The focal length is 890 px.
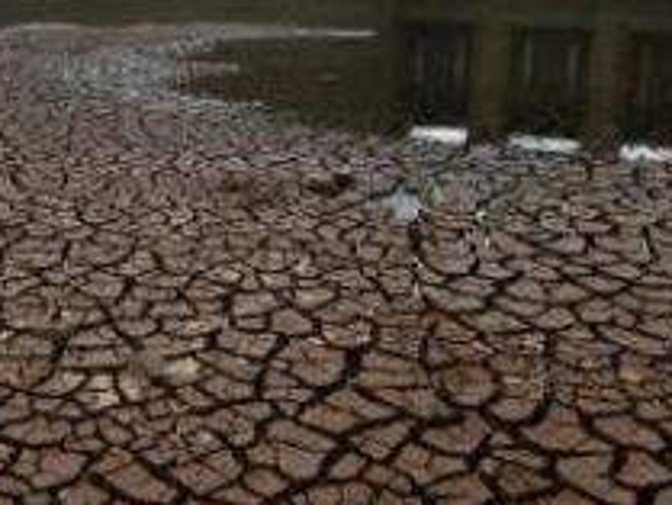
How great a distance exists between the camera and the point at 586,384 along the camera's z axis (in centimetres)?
355

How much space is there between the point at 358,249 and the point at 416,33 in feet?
35.1

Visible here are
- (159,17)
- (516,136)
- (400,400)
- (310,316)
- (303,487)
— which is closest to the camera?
(303,487)

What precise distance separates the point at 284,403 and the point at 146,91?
20.5 ft

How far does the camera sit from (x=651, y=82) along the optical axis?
10737mm

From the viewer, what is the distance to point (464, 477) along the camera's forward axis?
2957 mm

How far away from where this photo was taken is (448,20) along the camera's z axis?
17081 millimetres

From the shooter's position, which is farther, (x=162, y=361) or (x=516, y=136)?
(x=516, y=136)

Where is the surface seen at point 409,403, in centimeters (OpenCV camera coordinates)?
(25, 53, 335)

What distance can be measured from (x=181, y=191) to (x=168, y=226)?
2.30 ft

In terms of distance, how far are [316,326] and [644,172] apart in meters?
3.54

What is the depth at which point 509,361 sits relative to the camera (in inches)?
145

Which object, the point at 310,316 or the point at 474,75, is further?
the point at 474,75

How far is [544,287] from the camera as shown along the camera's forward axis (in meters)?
4.40

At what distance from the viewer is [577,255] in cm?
482

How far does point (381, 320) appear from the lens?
398cm

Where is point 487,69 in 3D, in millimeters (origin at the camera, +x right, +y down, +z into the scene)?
(1836, -2315, 11264)

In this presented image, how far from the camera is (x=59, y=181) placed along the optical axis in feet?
18.5

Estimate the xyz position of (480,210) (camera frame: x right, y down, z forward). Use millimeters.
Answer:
(839, -269, 5500)

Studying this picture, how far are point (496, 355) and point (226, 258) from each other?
1.47m

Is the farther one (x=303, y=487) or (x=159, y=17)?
(x=159, y=17)

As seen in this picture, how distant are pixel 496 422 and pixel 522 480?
329 mm

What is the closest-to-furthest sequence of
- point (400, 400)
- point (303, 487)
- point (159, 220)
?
point (303, 487) < point (400, 400) < point (159, 220)
